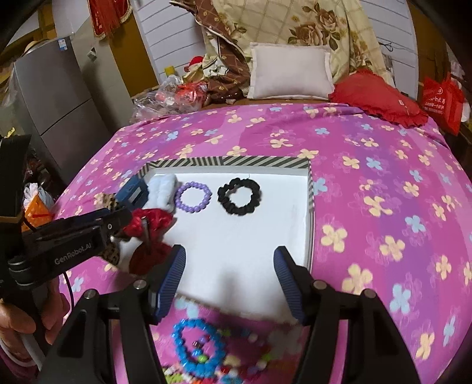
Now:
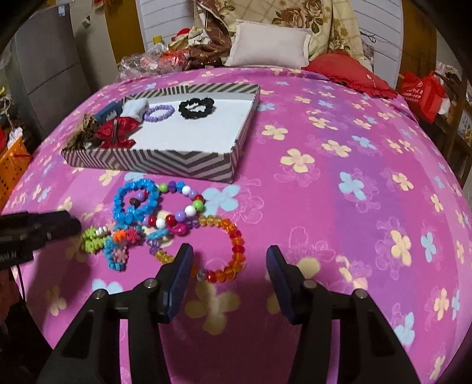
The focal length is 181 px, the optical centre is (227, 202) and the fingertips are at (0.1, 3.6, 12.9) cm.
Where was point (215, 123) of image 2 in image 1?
[267, 223]
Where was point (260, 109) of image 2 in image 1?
[313, 193]
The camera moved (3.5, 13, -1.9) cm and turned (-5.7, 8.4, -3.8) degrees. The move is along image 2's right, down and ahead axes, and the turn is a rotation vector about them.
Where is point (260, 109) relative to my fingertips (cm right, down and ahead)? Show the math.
Match in image 1: (313, 193)
Lens distortion: too large to triangulate
Depth by eye ≈ 28.4 cm
Right of the camera ≈ 5.8 cm
Down from the camera ≈ -16.2 cm
From the fingertips = (right, down, depth) - fingertips = (5.8, -16.2, 28.4) - (0.1, 3.6, 12.9) = (5.7, -19.8, 15.5) cm
Would closing now pinch that exact spot? no
